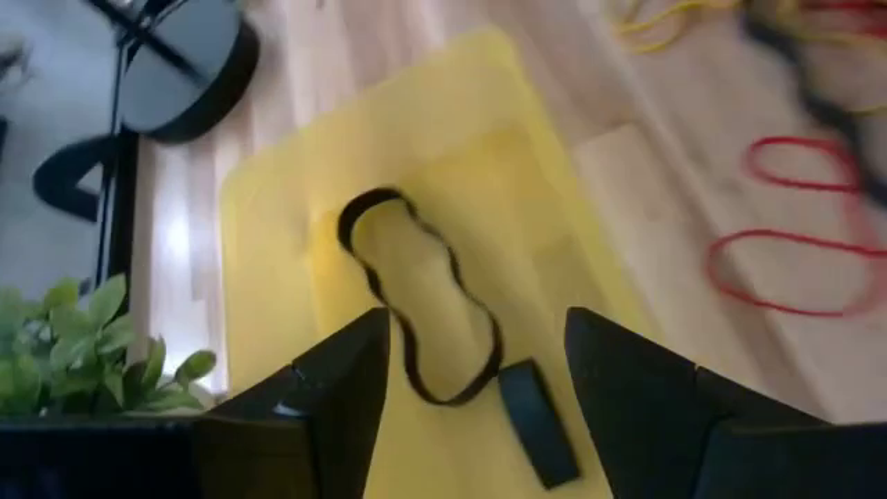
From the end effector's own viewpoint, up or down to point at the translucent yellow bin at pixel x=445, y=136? up
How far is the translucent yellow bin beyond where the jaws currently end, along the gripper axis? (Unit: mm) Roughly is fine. 188
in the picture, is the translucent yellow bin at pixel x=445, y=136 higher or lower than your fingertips higher
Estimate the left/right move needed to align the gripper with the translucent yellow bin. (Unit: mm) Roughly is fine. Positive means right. -12
